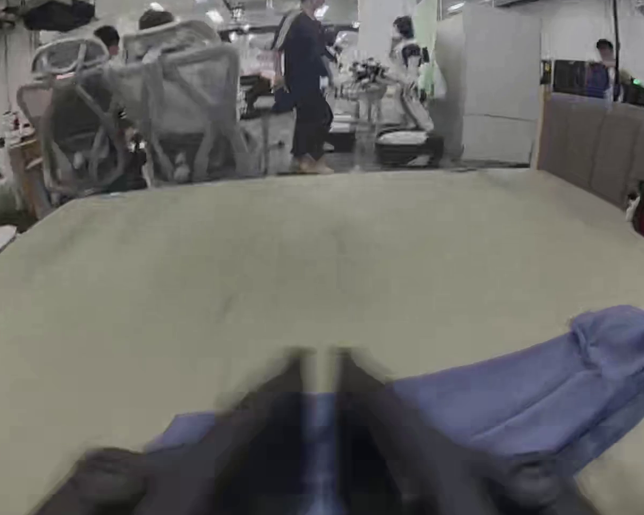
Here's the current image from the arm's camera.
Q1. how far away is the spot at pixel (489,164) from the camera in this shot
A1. Around 2935 millimetres.

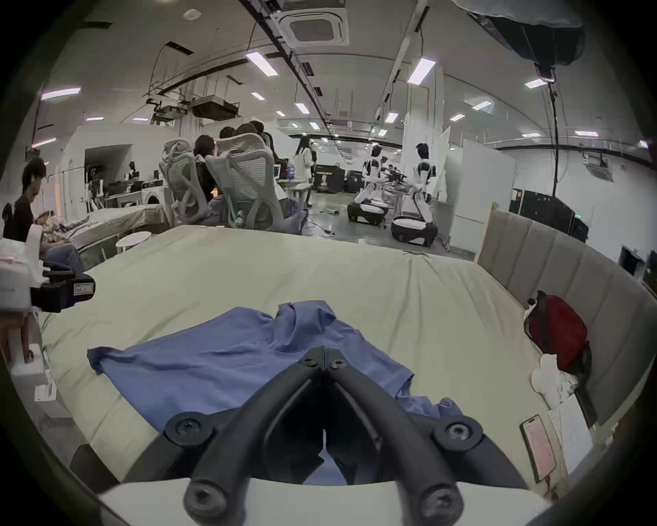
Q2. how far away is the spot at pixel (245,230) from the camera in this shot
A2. Around 1059 millimetres.

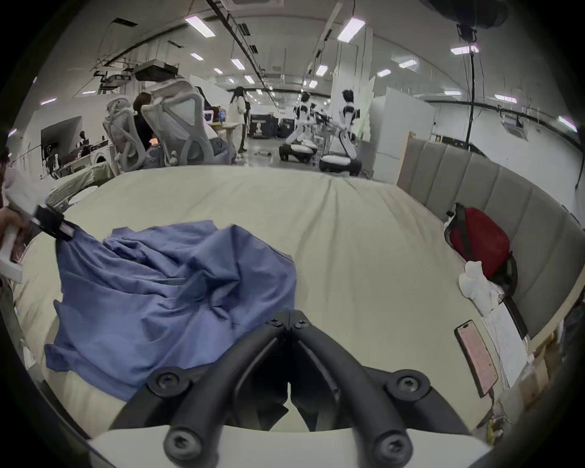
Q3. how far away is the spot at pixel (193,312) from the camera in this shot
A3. Around 194 millimetres.

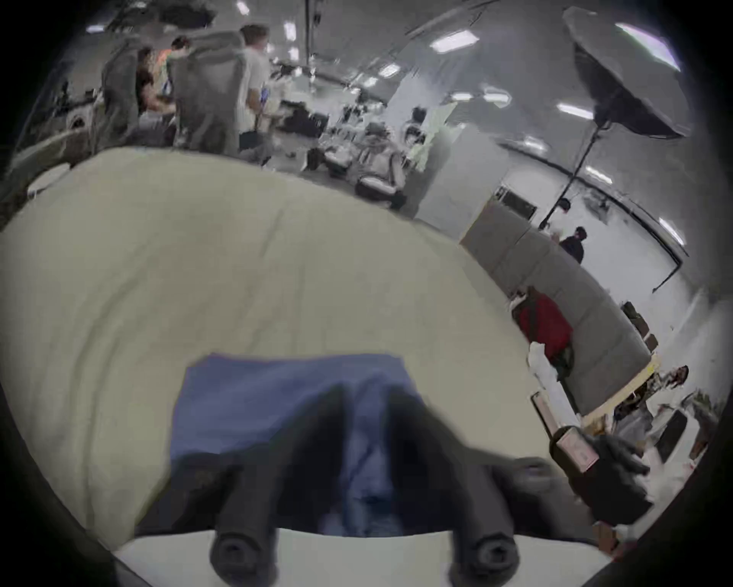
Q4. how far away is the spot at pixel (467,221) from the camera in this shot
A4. Around 3119 millimetres.

